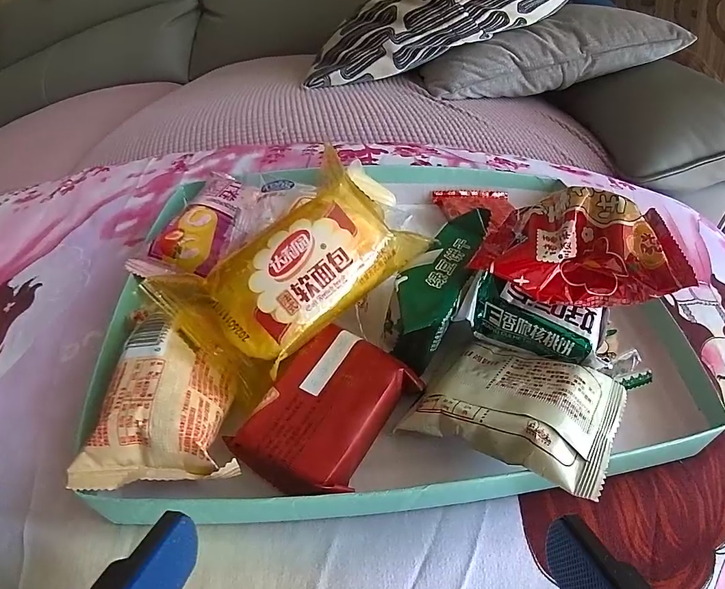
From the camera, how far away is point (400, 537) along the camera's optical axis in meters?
0.135

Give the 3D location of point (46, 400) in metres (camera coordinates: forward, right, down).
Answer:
(0.177, -0.173, 0.046)

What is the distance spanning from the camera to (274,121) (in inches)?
17.99

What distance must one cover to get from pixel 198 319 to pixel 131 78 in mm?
1017

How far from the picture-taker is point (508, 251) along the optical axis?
5.94 inches

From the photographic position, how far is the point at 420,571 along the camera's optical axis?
0.125m

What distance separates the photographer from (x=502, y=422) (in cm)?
13.7

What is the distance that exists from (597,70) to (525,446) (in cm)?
57.5

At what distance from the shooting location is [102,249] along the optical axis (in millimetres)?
277

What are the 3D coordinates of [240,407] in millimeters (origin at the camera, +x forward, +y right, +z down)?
(165, -51, 45)

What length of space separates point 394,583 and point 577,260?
13.7 cm

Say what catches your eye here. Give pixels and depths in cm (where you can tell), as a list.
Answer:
- grey sofa (85,38)
- grey cushion (551,49)
- beige pack (526,418): 13.5 cm
- yellow bread pack (300,267): 15.1 cm
- teal tray (291,505): 12.1 cm
- red block (325,410): 14.8 cm

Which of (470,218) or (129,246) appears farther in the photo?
(129,246)

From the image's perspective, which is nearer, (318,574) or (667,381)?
(318,574)

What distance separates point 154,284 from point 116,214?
0.187m

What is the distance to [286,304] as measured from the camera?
150 millimetres

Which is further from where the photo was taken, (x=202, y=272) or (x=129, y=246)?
(x=129, y=246)

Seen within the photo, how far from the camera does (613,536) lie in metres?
0.130
